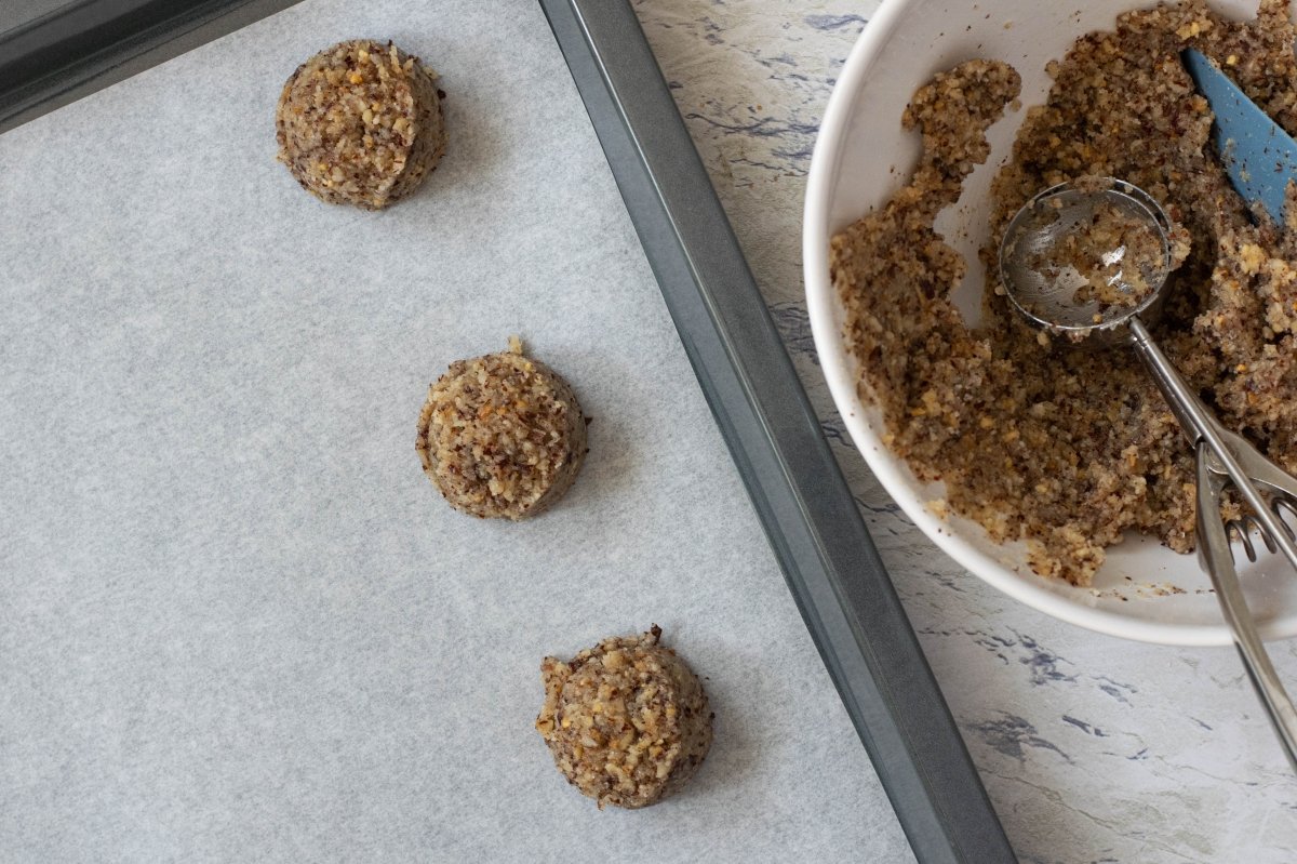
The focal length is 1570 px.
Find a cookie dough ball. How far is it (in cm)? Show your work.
Pixel: (625, 720)
Endpoints: (547, 656), (692, 776)
Size in pixels = √((692 - 547)² + (776 - 656)²) = 188 px
Real size ≈ 4.8 cm
Depth = focal length × real size / size in pixels = 1570 × 4.8 / 188 = 40.1 cm
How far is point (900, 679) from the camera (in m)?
0.405
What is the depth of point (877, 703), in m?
0.404
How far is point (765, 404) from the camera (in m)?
0.403
